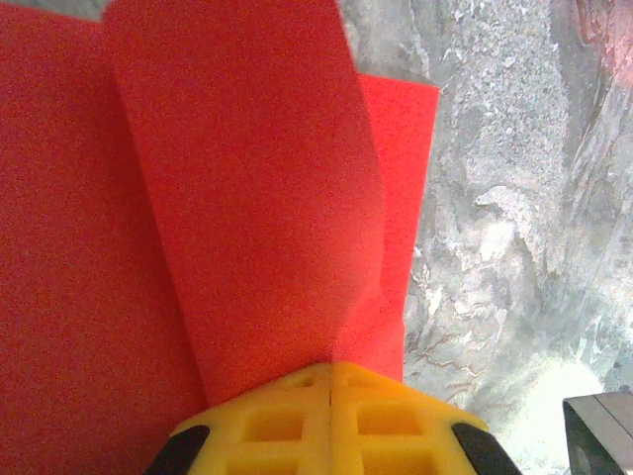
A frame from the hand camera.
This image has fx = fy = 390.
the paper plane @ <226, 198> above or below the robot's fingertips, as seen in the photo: above
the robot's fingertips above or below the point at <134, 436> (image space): above
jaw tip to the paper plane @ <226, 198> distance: 56 millimetres
